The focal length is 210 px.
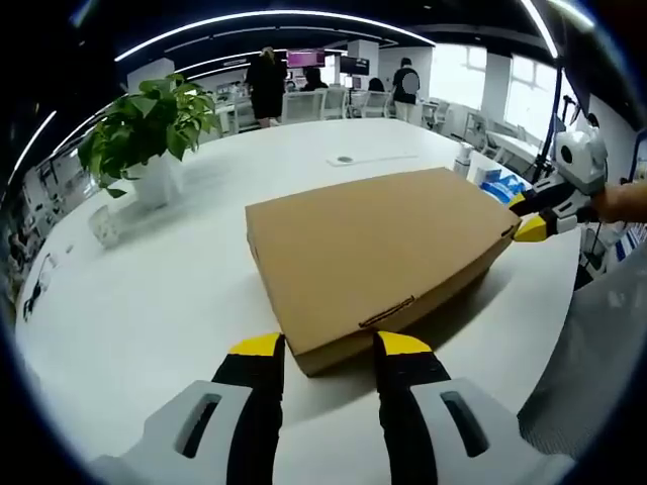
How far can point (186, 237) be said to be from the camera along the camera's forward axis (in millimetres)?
303

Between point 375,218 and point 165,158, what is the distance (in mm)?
450

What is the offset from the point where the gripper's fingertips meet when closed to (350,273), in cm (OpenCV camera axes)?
(1.5, -2.9, 1.1)

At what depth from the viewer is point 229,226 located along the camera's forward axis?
0.323 meters

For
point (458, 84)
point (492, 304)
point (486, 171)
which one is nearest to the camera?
point (492, 304)

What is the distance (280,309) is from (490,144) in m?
2.679

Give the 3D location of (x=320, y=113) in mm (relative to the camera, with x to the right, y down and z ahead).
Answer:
(-106, -1343, 1988)

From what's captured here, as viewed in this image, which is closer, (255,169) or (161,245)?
(161,245)

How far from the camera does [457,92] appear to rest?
358.2 centimetres

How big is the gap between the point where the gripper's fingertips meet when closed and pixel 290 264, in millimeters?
46

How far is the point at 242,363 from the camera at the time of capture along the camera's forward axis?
7.7 cm

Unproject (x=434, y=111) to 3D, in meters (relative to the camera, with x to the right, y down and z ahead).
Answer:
(2.225, -2.772, 3.608)

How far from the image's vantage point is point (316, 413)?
0.137m

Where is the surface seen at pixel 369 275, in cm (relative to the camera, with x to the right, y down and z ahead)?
(2.5, 2.2, 13.4)

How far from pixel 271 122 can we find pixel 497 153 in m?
2.466

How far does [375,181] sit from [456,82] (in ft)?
19.080

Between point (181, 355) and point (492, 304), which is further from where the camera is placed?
point (492, 304)

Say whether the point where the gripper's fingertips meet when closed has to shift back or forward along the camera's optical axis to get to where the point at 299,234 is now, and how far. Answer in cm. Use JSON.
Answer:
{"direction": "forward", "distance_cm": 3.8}

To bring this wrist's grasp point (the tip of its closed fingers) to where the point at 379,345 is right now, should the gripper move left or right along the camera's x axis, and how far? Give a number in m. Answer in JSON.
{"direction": "right", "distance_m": 0.028}

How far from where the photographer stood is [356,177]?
0.453m

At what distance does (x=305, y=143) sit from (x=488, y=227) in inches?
24.26

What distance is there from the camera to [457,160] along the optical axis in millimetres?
356

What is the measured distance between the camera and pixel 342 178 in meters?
0.446

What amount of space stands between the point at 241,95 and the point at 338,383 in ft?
10.678

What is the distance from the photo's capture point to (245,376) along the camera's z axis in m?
0.068

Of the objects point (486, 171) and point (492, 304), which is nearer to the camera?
point (492, 304)

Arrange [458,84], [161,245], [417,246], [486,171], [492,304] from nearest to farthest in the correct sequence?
[417,246] → [492,304] → [161,245] → [486,171] → [458,84]
